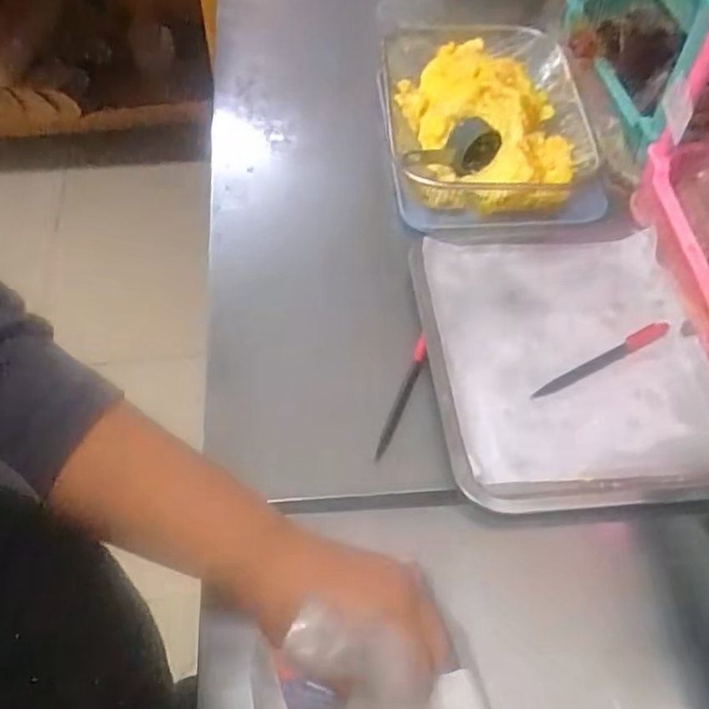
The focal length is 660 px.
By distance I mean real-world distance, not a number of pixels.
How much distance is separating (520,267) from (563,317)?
0.220 ft

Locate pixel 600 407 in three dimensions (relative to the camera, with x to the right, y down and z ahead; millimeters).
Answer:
(209, 46, 569)

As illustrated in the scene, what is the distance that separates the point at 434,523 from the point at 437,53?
1.703 feet

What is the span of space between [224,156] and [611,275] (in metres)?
0.66

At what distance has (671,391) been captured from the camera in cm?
57.4

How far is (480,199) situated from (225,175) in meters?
0.52

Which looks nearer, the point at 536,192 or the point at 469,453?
the point at 469,453

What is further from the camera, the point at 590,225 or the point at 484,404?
the point at 590,225

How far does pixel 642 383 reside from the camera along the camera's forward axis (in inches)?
22.87

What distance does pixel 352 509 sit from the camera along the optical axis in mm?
512

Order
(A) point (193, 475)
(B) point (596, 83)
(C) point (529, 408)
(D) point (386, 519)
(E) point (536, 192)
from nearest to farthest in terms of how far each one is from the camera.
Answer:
(A) point (193, 475) → (D) point (386, 519) → (C) point (529, 408) → (E) point (536, 192) → (B) point (596, 83)

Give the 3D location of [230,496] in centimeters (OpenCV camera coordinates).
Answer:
(-6.9, 8.0, 36.2)

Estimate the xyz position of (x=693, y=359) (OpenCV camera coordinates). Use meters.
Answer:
(0.290, 0.005, 0.578)

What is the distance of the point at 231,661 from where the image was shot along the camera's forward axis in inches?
18.16

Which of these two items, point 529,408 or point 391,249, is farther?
point 391,249

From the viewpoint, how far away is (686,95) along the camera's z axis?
0.63 m

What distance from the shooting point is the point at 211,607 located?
482 millimetres

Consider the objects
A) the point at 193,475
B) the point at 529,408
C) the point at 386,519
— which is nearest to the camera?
the point at 193,475

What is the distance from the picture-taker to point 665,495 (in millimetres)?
503

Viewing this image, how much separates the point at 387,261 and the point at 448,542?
11.58 inches

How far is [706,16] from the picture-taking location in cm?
61.8

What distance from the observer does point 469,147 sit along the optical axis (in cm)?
69.6

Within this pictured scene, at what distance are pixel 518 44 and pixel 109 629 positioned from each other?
2.373 feet
